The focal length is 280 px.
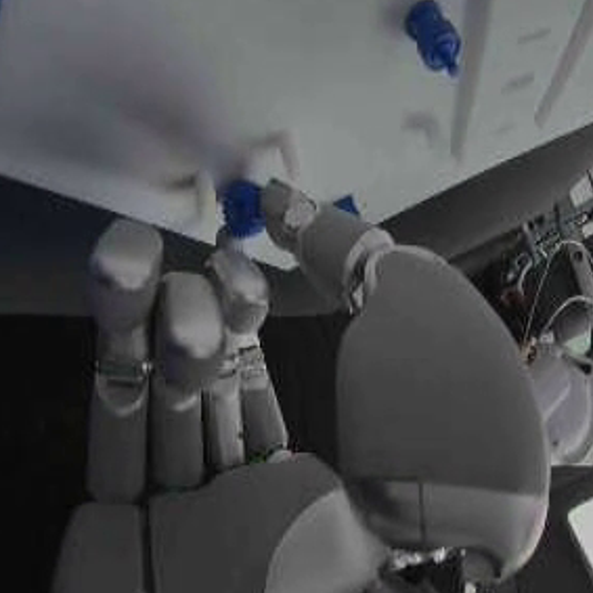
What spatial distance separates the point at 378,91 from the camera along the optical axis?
108mm

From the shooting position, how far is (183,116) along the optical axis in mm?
92

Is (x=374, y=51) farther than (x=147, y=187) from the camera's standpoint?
No

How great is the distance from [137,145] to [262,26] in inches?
2.38

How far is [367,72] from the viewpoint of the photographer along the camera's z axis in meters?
0.097

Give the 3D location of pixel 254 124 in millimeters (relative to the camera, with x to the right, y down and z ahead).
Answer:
(-17, -57, 108)

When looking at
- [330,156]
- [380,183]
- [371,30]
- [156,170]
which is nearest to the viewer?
[371,30]

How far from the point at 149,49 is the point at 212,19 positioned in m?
0.020

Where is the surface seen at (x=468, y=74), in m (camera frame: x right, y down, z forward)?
(0.080, -0.082, 0.101)

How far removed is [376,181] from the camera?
7.13 inches

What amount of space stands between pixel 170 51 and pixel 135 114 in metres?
0.025

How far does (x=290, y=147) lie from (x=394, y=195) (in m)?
0.124

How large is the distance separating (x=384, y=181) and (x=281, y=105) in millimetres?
104

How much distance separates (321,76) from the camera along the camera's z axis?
9.5 cm

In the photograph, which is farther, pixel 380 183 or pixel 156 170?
pixel 380 183

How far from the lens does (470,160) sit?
0.184 metres

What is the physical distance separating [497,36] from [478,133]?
3.01 inches

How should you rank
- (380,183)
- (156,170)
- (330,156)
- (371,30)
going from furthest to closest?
(380,183), (330,156), (156,170), (371,30)

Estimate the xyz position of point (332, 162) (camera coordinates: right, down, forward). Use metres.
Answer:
(0.020, -0.059, 0.148)

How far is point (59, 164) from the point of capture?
0.273 feet

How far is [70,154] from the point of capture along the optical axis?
0.269 feet

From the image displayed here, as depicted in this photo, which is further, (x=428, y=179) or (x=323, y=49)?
(x=428, y=179)

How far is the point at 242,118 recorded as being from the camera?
103mm
